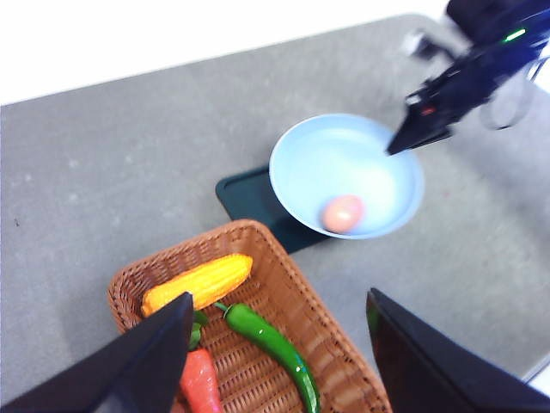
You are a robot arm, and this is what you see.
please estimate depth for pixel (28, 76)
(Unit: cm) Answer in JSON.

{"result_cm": 68.8}

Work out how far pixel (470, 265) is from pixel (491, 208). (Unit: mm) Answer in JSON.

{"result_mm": 136}

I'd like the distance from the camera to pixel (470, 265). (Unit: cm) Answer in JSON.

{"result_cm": 57.0}

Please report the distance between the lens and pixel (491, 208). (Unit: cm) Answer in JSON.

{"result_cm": 65.0}

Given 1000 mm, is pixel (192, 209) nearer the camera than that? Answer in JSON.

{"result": true}

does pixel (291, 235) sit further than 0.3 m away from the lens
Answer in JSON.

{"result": true}

